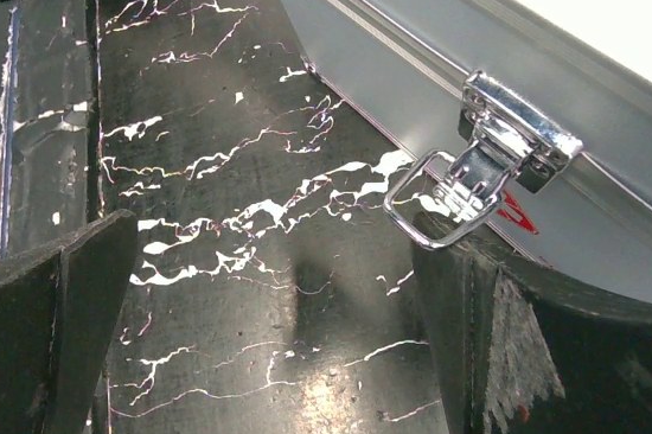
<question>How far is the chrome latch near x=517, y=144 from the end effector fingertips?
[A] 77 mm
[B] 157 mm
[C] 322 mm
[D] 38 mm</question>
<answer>[A]</answer>
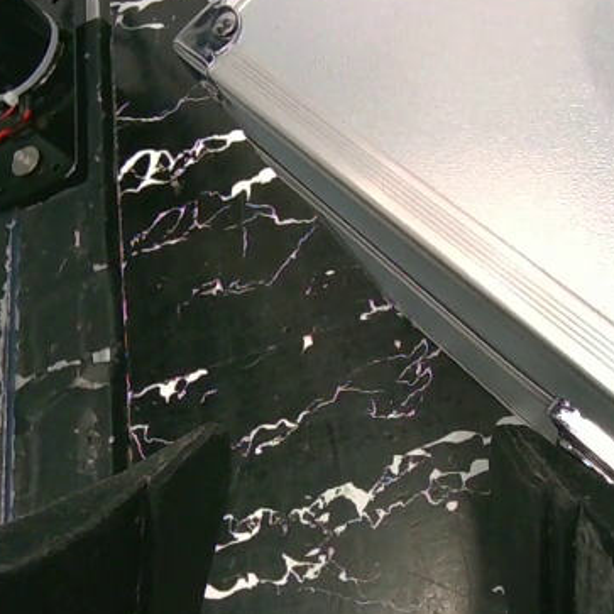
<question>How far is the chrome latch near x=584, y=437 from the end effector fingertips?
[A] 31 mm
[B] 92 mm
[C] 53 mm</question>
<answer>[C]</answer>
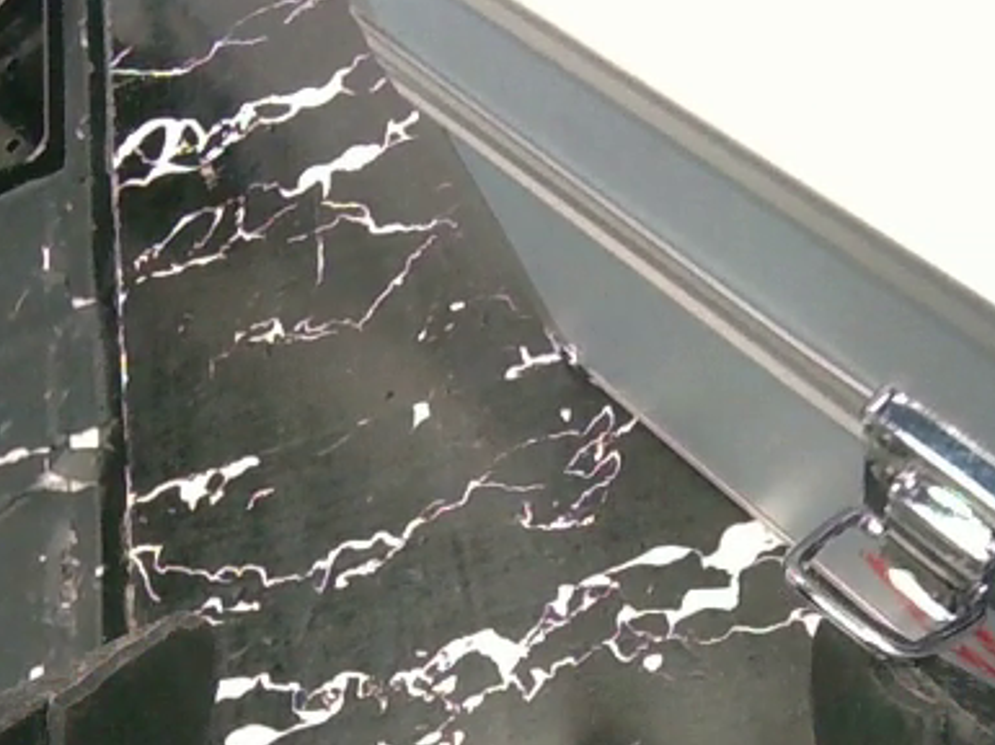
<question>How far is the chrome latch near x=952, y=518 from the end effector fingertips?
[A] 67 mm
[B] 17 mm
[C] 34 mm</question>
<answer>[A]</answer>
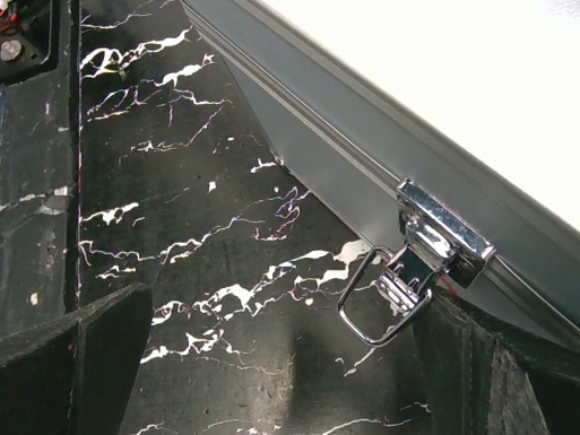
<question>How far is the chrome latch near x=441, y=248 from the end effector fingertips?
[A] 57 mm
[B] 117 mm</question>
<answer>[A]</answer>
